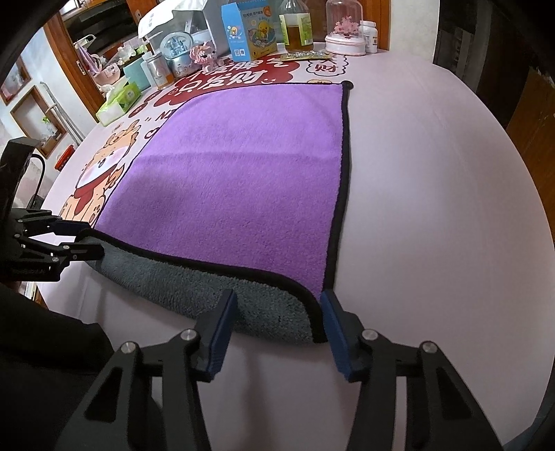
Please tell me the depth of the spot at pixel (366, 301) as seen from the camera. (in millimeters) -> 132
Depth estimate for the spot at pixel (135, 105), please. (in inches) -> 16.2
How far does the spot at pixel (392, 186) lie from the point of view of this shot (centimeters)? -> 16.9
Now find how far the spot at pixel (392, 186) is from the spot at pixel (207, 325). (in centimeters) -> 18.1
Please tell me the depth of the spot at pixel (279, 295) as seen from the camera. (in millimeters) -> 126
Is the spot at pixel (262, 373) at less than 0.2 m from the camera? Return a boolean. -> True
